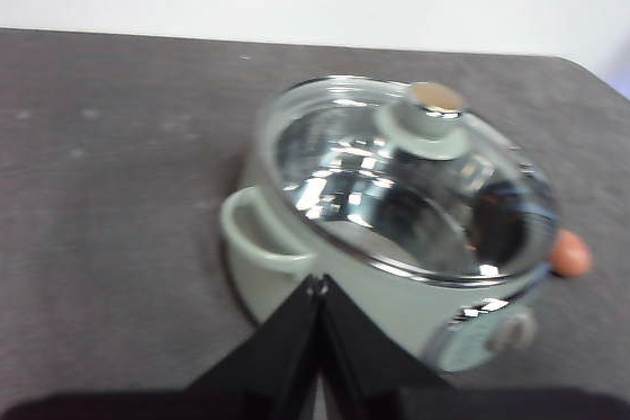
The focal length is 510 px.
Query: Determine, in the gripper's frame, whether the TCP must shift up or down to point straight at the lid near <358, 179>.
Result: down
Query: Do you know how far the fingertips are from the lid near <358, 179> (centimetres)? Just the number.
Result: 36.4
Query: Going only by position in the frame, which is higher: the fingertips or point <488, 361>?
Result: the fingertips
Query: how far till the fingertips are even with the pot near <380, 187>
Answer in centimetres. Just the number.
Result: 35.0
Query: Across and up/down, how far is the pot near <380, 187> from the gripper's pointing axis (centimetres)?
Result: right: 6.1, down: 10.1
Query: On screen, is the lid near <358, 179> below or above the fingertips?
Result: above
